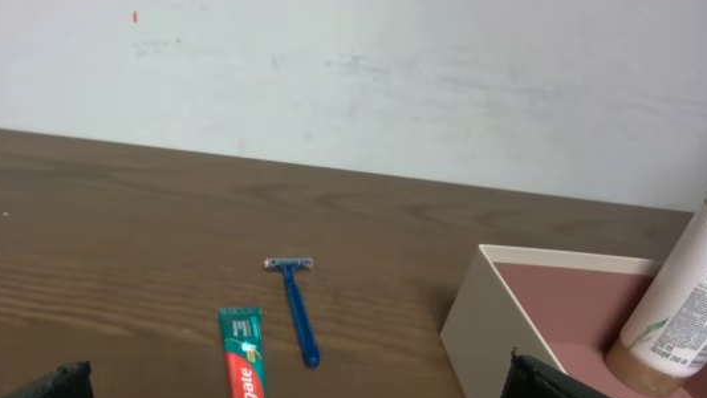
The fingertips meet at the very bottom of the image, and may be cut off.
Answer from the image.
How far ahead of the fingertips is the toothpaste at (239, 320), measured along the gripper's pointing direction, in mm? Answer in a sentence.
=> Measured along the approach axis, the fingertips are short of the toothpaste at (239, 320) by 191 mm.
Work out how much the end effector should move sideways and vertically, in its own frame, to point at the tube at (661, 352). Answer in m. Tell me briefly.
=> Go 0.263 m right and 0.140 m down.
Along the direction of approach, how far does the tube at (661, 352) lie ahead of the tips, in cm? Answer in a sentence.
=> In the gripper's forward direction, the gap from the tips to the tube at (661, 352) measures 16.4 cm.
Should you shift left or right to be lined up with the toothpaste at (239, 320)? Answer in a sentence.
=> To center on the toothpaste at (239, 320), the arm must translate left.
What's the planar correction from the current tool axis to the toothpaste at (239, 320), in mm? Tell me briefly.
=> Shift 39 mm left and 133 mm down.
